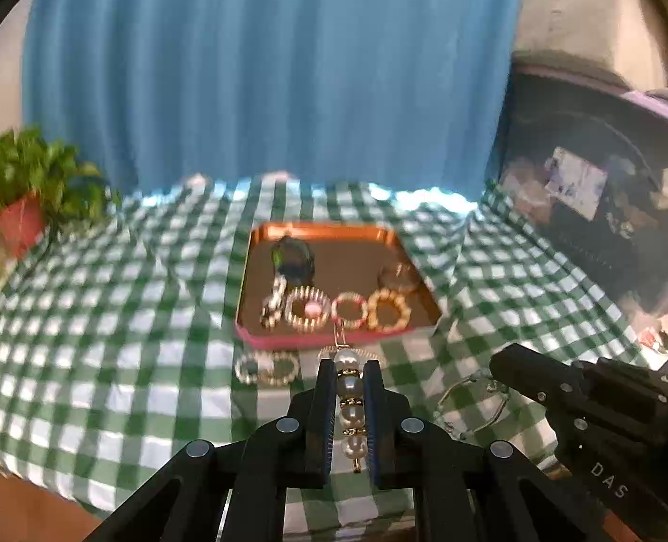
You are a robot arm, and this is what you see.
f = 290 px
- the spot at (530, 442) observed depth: 21 cm
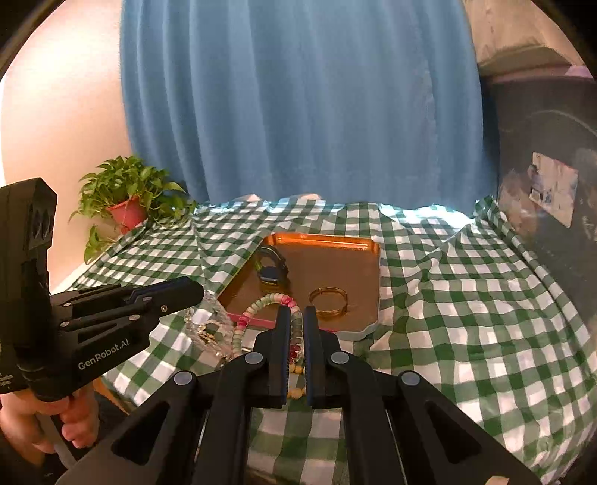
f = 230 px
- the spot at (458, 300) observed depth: 30 cm
